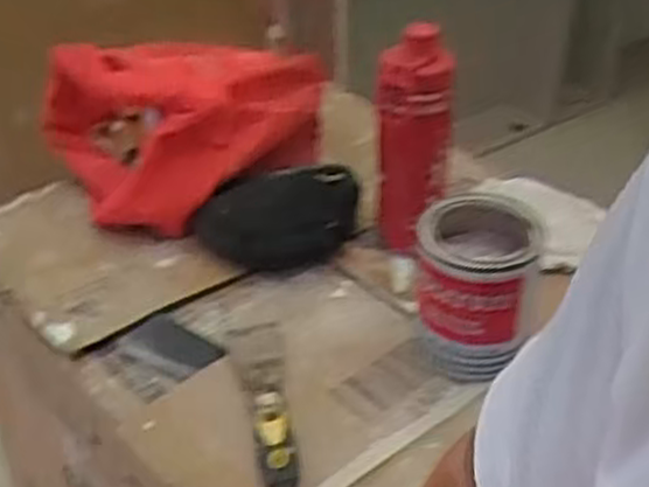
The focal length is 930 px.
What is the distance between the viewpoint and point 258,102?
1076 mm

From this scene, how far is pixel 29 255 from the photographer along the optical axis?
1.005 metres

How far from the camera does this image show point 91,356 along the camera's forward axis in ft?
2.851

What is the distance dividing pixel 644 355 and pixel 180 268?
73.5cm

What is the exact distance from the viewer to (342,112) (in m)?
1.139

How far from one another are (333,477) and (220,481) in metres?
0.090

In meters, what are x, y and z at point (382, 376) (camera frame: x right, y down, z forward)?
(0.051, 0.118, 0.819)

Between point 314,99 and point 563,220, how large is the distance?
37.7 cm

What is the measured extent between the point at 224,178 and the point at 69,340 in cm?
24.9

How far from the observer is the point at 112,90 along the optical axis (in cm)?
110.3

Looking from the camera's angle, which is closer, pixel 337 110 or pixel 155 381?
pixel 155 381

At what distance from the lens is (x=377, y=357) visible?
0.837 metres

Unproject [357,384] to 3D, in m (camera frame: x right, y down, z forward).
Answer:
(0.029, 0.124, 0.810)

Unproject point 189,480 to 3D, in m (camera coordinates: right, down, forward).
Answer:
(-0.107, 0.189, 0.746)

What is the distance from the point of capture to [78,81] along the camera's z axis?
109.9 centimetres

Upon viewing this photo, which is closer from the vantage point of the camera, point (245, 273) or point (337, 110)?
point (245, 273)

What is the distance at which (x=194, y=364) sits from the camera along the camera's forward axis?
2.842ft

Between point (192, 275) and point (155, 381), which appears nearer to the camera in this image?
point (155, 381)

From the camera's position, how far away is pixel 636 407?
0.256 m

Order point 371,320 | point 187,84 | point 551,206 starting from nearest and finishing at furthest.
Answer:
point 371,320, point 551,206, point 187,84

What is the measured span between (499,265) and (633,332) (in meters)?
0.478

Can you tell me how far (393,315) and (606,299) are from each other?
2.000ft

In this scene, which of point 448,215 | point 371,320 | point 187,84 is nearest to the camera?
point 448,215
